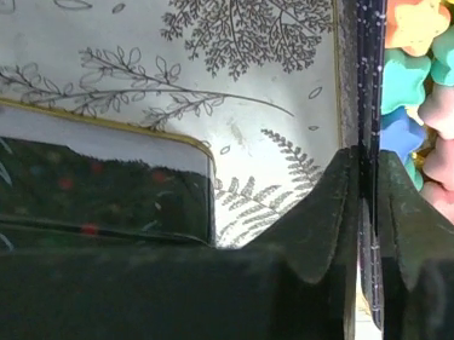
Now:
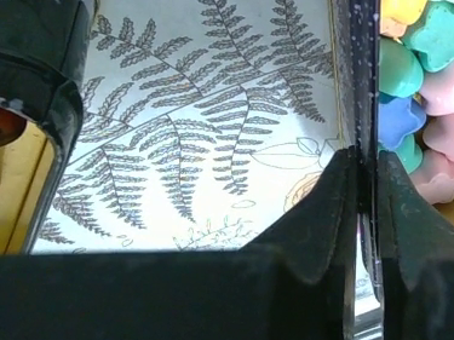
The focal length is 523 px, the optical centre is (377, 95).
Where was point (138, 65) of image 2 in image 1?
[241, 208]
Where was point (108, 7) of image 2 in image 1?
[221, 172]
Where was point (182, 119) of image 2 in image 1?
hidden
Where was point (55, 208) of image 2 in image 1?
hidden
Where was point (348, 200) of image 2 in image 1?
on the gripper
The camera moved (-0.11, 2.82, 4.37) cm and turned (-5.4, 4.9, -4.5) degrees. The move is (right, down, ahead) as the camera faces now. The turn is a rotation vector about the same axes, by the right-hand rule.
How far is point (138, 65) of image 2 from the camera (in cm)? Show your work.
Same point in image 1: (241, 208)
Lens distortion: small
Corrected for the turn = (241, 208) rotated by (5.4, -4.9, 4.5) degrees = (188, 147)
Disparity in y = 147 − 65 = 82 px
Pixels from centre = 147 − 95 = 52 px
Depth = (focal length × move down − pixels from centre × move ahead) ÷ disparity = (523 × 2.82 − 52 × 4.37) ÷ 82 = (1474.86 − 227.24) ÷ 82 = 1247.62 ÷ 82 = 15.2 cm
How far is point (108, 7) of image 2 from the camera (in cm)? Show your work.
Same point in image 1: (221, 172)
Lens distortion: small
Corrected for the turn = (221, 172) rotated by (5.4, -4.9, 4.5) degrees = (169, 109)
Disparity in y = 109 − 7 = 102 px
Pixels from centre = 109 − 95 = 14 px
Depth = (focal length × move down − pixels from centre × move ahead) ÷ disparity = (523 × 2.82 − 14 × 4.37) ÷ 102 = (1474.86 − 61.18) ÷ 102 = 1413.68 ÷ 102 = 13.9 cm
